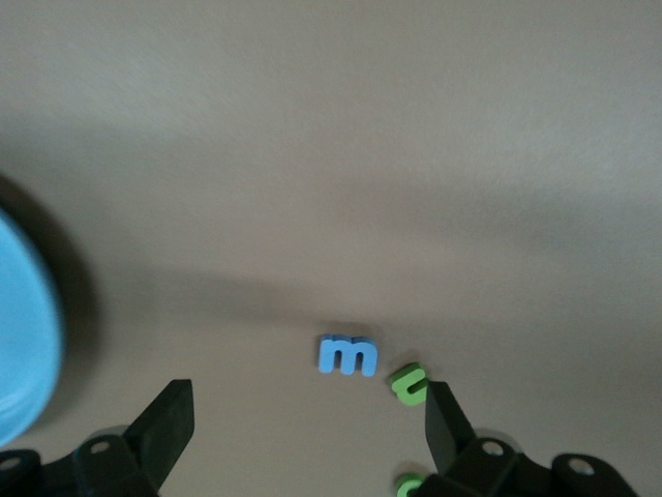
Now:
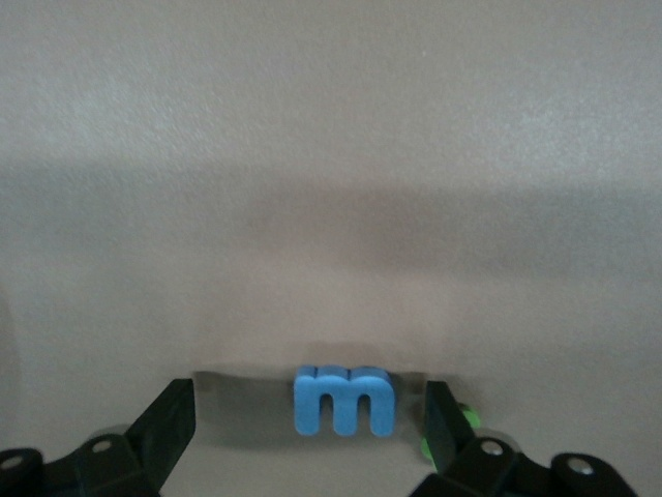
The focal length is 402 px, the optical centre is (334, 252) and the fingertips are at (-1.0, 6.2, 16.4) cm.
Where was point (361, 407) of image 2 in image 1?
[357, 359]
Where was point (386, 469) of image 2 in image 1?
[366, 395]
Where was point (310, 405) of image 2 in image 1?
[329, 355]
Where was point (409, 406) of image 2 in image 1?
[385, 361]
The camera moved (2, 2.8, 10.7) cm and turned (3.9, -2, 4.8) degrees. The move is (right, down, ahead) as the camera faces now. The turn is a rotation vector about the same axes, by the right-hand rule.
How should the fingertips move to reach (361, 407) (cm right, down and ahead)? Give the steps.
Same point in image 1: (357, 359)
Lens distortion: small, but the parallax is too slight for a reliable depth
Depth ≈ 15.1 cm
Right of the camera = (x - centre x) * depth / focal length = (361 - 334) * 15.1 / 402 = 1.0 cm
Down from the camera = (y - centre y) * depth / focal length = (407 - 252) * 15.1 / 402 = 5.8 cm
From the fingertips = (right, down, depth) - fingertips = (1.0, 5.8, 15.1) - (-1.0, 6.2, 16.4) = (2.0, -0.4, -1.3) cm
Between the fingers? maybe
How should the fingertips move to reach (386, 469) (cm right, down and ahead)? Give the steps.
Same point in image 1: (366, 395)
Lens distortion: small
Corrected for the turn = (366, 395) rotated by (-3.9, 2, -4.8) degrees = (395, 423)
Parallax in y = 423 - 469 = -46 px
Pixels from centre = 423 - 252 = 171 px
Depth = (focal length * move down - pixels from centre * move ahead) / parallax = (402 * 2.8 - 171 * 10.7) / (-46) = (1125.6 - 1829.7) / (-46) = -704.1 / (-46) = 15.3 cm
Right of the camera = (x - centre x) * depth / focal length = (386 - 334) * 15.3 / 402 = 2.0 cm
Down from the camera = (y - centre y) * depth / focal length = (469 - 252) * 15.3 / 402 = 8.3 cm
From the fingertips = (right, down, depth) - fingertips = (2.0, 8.3, 15.3) - (-1.0, 6.2, 16.4) = (3.0, 2.1, -1.1) cm
Between the fingers? no
